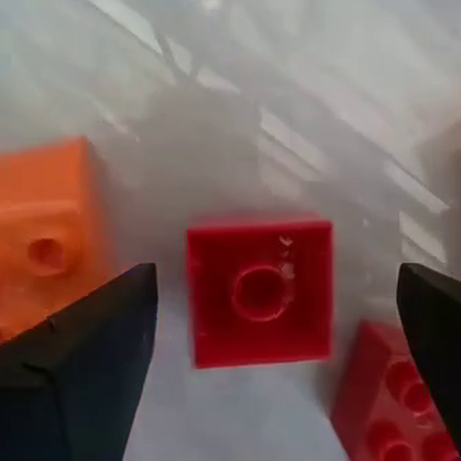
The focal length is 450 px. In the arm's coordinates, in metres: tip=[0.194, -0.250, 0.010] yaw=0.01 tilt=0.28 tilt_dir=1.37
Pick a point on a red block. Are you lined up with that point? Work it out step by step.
Red block: pixel (260, 263)
Spot straight below the gripper: (274, 289)
Error right in the picture ≈ -0.005 m
Error up in the picture ≈ 0.008 m
Picture right, in the arm's axes = (cos(yaw), sin(yaw)) = (cos(0.01), sin(0.01)) = (1.000, 0.010)
Picture up, in the arm's axes = (-sin(yaw), cos(yaw)) = (-0.010, 1.000)
Move = error right × picture right + error up × picture up = -0.005 × (1.000, 0.010) + 0.008 × (-0.010, 1.000) = (-0.005, 0.008) m
Goal = tip + move = (0.194, -0.250) + (-0.005, 0.008) = (0.189, -0.242) m
Distance to move = √((-0.005)² + 0.008²) = 0.009 m
Lined up (within 0.02 m)? 0.009 < 0.02, so yes
